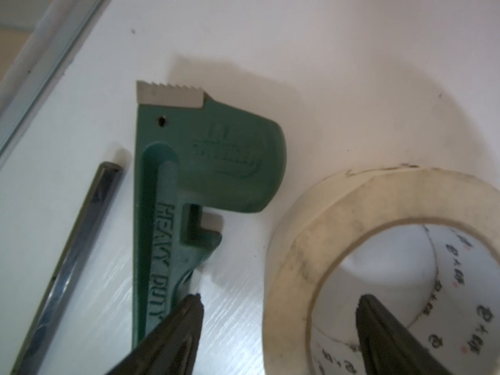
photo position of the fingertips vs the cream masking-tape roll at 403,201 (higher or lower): lower
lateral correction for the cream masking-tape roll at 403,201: right: 42 mm
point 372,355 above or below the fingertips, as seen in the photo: below
